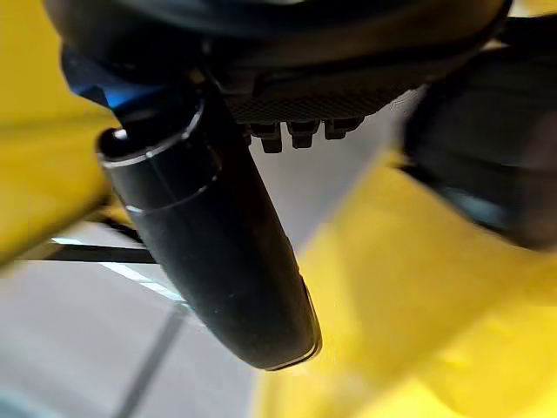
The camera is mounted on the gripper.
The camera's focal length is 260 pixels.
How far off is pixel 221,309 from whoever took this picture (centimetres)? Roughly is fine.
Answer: 8 cm
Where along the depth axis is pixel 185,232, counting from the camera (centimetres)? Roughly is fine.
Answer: 7 cm
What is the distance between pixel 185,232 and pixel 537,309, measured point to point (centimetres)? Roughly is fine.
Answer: 19 cm
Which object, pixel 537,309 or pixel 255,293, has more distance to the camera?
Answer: pixel 537,309
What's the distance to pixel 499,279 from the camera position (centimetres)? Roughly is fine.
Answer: 17 cm
